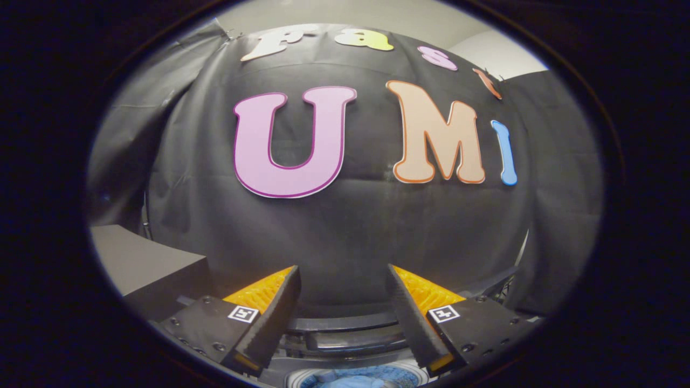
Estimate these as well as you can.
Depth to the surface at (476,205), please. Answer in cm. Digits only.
38.9
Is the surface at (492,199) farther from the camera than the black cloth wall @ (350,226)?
Yes
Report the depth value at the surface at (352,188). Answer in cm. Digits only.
31.5
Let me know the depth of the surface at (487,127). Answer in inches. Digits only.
16.3
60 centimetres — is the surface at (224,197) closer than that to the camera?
Yes
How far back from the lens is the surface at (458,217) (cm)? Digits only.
37.6
